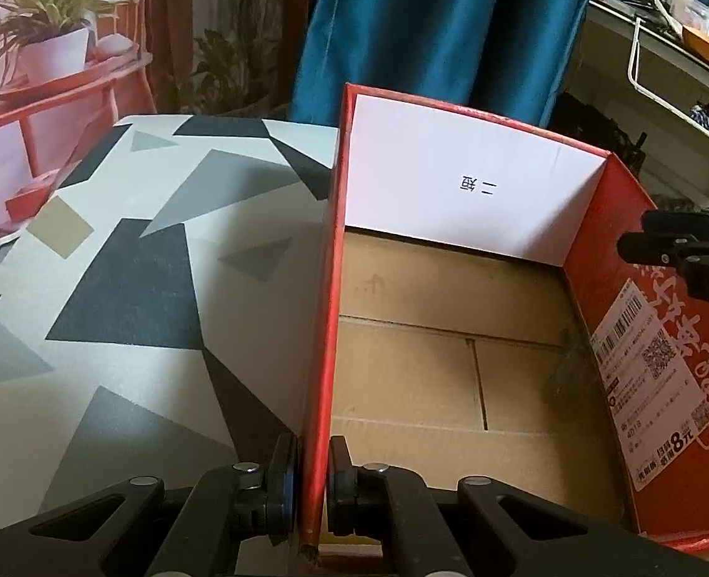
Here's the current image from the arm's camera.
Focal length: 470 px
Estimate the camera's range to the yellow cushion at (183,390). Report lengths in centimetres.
Not in this picture
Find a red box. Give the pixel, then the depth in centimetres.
(469,183), 36 cm
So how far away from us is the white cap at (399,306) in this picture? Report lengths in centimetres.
Can't see any white cap
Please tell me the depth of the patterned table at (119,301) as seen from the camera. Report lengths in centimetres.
Roughly 30 cm
